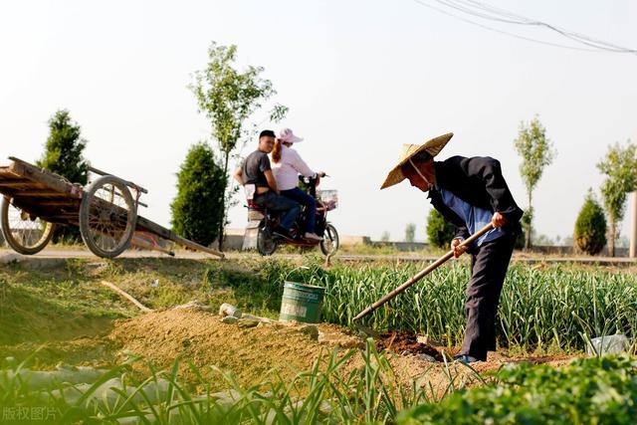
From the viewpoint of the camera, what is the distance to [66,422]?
7.68 feet

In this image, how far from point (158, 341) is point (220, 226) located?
11.4 metres

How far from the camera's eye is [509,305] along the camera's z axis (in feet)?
21.5

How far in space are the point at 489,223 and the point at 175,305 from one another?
3677mm

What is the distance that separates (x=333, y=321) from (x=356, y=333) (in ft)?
2.73

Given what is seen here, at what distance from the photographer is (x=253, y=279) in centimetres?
880

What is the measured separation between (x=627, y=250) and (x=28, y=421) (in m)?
29.6

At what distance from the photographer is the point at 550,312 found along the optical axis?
6.71 m

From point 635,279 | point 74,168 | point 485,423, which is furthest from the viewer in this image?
point 74,168

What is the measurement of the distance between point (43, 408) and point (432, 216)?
58.1ft

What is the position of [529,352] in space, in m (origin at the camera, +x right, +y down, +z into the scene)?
(1.78, 1.19, 6.61)

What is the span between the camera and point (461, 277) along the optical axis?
7.16m

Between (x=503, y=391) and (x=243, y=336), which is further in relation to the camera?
(x=243, y=336)

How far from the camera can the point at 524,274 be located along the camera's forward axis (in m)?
7.76

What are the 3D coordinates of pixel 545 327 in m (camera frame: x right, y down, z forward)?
(1.94, 0.98, 6.67)

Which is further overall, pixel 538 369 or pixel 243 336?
pixel 243 336

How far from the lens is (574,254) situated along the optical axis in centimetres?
2348

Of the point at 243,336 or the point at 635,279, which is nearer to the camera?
the point at 243,336

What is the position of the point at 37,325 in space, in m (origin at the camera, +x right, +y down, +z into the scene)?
(-2.20, 0.89, 6.11)

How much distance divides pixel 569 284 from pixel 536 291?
46 cm

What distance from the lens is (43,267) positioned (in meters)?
8.50

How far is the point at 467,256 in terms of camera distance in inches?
535

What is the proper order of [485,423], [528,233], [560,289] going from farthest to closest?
1. [528,233]
2. [560,289]
3. [485,423]
